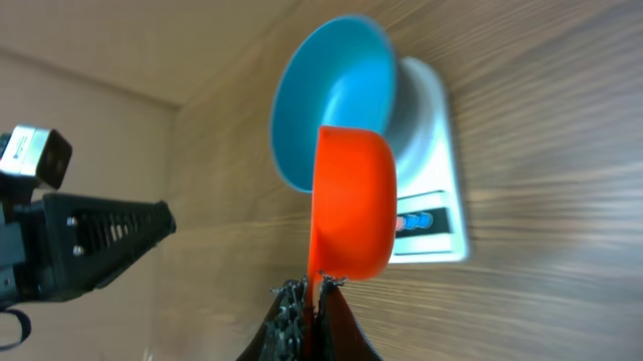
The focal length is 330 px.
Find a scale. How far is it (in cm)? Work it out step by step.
Position in the image: (432, 240)
Edges: (422, 63), (429, 262)
Size in pixels = √((429 − 422)² + (262 − 63)²) = 199 px
True size ≈ 19.3 cm
Distance = focal length × true size ÷ size in pixels = 330 × 19.3 ÷ 199 = 32.0 cm
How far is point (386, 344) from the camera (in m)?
0.332
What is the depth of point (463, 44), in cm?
31.7
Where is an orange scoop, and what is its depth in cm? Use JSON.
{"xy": [354, 182], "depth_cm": 10.0}
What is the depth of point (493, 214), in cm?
27.4
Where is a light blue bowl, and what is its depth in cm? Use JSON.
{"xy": [336, 90], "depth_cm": 37.6}
